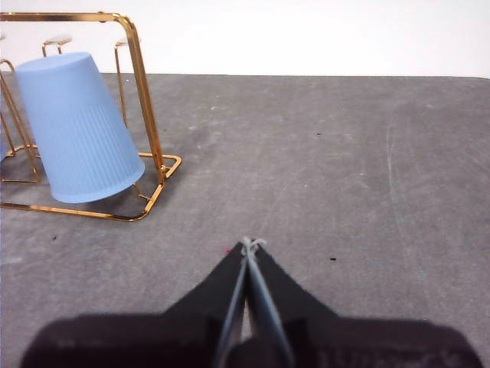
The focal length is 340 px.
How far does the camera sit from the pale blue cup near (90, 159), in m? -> 0.278 meters
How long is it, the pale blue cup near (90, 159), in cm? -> 11.7 centimeters
